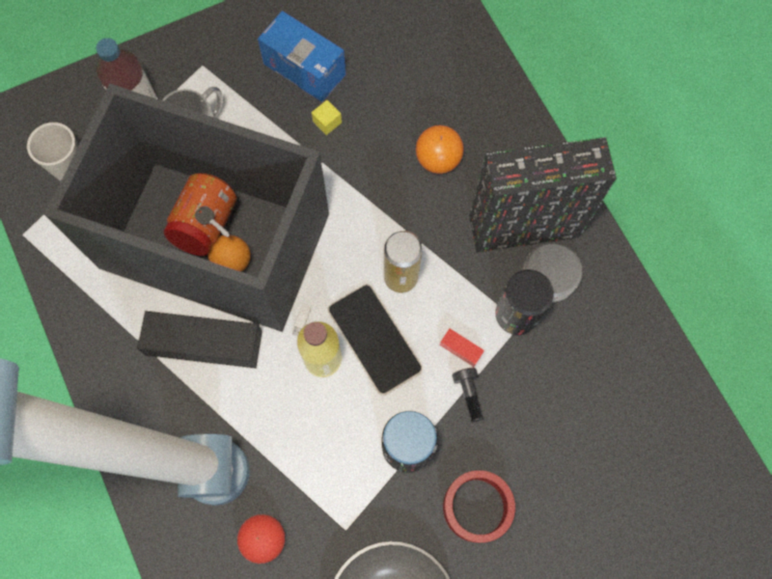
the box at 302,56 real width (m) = 0.09
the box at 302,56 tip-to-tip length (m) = 0.14
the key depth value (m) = 1.19
